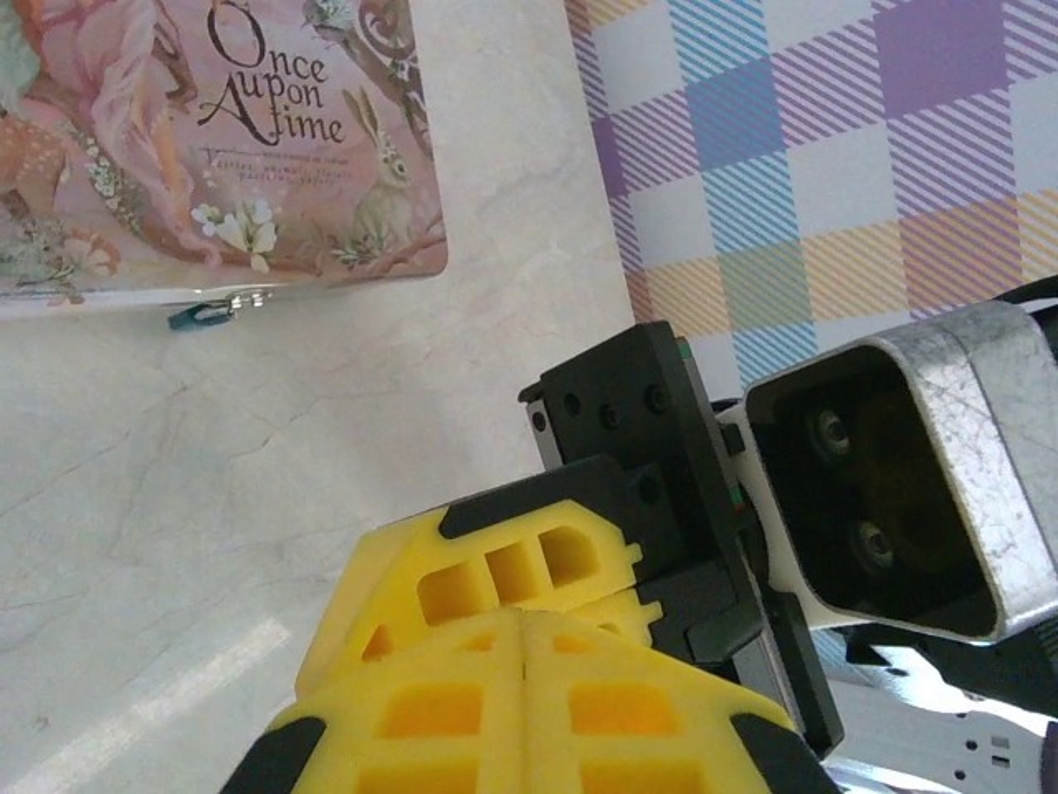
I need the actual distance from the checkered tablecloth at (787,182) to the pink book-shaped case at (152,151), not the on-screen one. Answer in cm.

About 57.9 cm.

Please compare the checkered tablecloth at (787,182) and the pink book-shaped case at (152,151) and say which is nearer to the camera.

The pink book-shaped case.

